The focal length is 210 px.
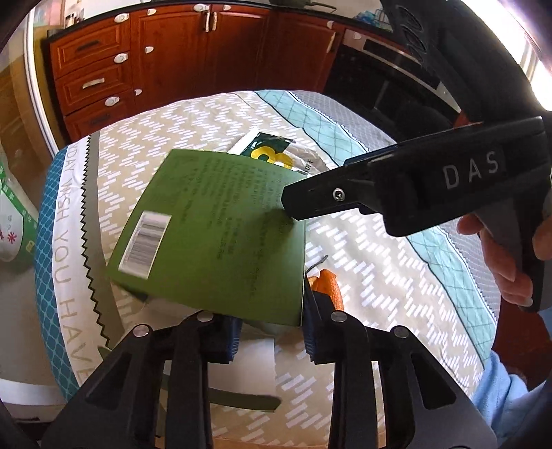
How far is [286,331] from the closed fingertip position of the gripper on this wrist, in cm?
4.1

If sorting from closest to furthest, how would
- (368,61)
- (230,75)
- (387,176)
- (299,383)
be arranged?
(387,176) < (299,383) < (368,61) < (230,75)

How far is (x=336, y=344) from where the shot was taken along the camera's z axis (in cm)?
6.5

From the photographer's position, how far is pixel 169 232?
0.093 m

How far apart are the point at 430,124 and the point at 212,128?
77.3cm

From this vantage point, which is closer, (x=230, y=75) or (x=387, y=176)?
(x=387, y=176)

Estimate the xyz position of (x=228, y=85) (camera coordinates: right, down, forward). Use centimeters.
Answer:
(-25.4, -86.1, 109.0)

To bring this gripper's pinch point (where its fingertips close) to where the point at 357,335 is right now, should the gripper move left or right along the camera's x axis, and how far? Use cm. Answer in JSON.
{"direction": "right", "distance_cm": 3.1}

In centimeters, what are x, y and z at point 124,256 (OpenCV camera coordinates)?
(-6.9, 1.5, 8.3)

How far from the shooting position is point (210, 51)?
2.754ft

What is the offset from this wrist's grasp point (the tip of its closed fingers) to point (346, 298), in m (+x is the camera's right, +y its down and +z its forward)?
(0.063, 0.025, 0.026)

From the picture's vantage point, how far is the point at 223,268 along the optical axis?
3.51 inches

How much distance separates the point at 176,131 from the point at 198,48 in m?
1.003

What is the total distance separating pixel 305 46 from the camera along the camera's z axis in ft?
2.646

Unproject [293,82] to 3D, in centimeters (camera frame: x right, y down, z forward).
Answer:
(13.7, -80.5, 100.6)

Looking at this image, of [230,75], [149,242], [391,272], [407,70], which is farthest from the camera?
[230,75]

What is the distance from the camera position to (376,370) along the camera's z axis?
0.120 metres

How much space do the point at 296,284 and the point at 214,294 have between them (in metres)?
0.036

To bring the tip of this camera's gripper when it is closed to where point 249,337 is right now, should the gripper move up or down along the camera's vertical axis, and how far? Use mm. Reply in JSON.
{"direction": "down", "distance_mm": 40}

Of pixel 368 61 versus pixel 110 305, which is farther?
pixel 368 61

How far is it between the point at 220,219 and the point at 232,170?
3.4 cm

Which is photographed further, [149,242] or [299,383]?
[299,383]

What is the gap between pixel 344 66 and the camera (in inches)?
28.38

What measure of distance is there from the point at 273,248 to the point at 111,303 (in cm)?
12.9

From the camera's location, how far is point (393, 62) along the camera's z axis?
0.535 meters

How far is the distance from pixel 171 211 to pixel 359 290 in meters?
0.154

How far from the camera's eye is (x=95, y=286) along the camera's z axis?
0.118 metres
